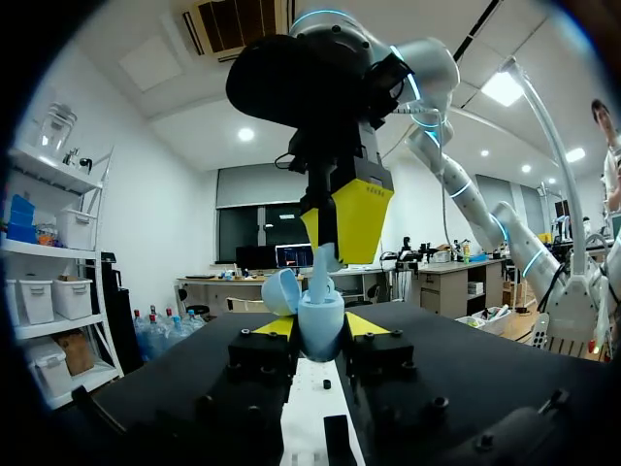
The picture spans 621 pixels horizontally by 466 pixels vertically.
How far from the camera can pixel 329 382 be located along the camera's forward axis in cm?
22.8

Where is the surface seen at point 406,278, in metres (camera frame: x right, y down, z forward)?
(1.118, 0.534, 2.458)

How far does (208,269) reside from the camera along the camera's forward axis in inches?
111.76

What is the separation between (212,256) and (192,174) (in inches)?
52.84

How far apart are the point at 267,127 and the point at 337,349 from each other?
2.511m

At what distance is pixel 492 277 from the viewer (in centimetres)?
156.5

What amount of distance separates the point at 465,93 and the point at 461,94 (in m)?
0.053

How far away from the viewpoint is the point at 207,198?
2.976m

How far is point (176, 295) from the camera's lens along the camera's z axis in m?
2.072

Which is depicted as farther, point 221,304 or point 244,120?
point 221,304

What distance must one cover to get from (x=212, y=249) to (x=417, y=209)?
334.3cm

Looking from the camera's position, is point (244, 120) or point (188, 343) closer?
point (188, 343)

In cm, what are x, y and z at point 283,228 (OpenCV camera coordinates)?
(-56.2, -13.1, 313.9)

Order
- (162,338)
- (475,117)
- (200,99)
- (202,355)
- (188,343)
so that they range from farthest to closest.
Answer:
1. (475,117)
2. (200,99)
3. (162,338)
4. (188,343)
5. (202,355)

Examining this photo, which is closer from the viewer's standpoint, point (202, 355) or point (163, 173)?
point (202, 355)

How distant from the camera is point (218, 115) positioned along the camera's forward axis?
5.581 ft

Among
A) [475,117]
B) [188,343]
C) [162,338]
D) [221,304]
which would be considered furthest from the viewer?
[221,304]

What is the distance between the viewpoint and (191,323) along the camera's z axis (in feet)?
4.575

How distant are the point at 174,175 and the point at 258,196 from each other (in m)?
1.384

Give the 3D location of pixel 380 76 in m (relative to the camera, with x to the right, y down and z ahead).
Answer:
(0.035, -0.092, 0.086)

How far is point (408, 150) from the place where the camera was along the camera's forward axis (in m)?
2.758

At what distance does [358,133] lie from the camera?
96 millimetres

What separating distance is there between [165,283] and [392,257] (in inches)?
110.31
